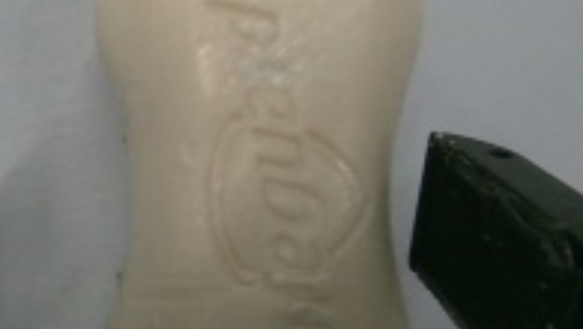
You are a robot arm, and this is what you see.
From the soap located at [264, 204] to the point at [408, 127] it is 5cm.
Between the point at [572, 177] and the point at [387, 291], the one more in the foreground is the point at [387, 291].
Between the point at [572, 177] and the point at [145, 231], the distance is 9cm.
Judging by eye, the soap located at [264, 204] is 9cm from the camera.
Along the camera's viewing axis, the point at [145, 231] is 9cm out.
The distance between the camera and the point at [426, 109] comes out to 13cm.
The point at [273, 58] lies at roughly 9cm from the camera.
The point at [408, 127] has a depth from the camera of 13cm.
